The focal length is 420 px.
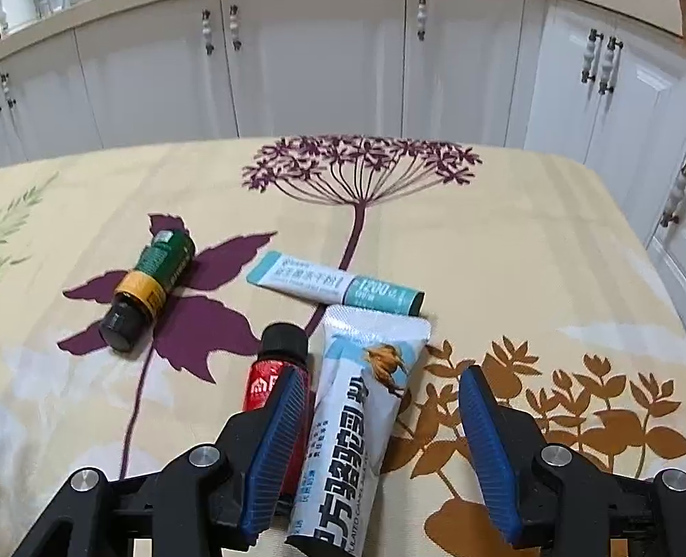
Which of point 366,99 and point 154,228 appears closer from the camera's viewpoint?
point 154,228

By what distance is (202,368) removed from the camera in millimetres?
168

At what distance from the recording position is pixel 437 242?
0.717 ft

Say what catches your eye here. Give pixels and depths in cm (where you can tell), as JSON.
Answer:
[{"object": "white sachet", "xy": [358, 436], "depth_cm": 11.4}, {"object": "red bottle", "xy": [273, 379]}, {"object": "green bottle", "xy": [148, 289], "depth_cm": 18.1}, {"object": "table", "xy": [550, 257], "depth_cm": 20.4}]

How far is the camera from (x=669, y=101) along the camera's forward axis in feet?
1.454

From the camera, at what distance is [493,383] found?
0.154 metres

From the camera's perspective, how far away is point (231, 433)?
87mm

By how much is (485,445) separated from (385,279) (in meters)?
0.121

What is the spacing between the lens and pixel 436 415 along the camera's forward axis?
0.478 feet

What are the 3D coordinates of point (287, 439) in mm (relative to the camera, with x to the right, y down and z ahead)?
(-14, 39, 95)

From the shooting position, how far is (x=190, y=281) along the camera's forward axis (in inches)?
8.25

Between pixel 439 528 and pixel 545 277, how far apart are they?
0.135 m

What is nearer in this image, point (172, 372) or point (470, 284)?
point (172, 372)

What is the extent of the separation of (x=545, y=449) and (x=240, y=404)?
0.116 metres

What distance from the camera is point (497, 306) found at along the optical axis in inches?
7.19

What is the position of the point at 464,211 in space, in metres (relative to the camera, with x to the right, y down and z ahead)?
(0.072, -0.040, 0.238)

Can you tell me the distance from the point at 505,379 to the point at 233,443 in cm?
11.4

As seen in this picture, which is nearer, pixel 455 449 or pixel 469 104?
pixel 455 449
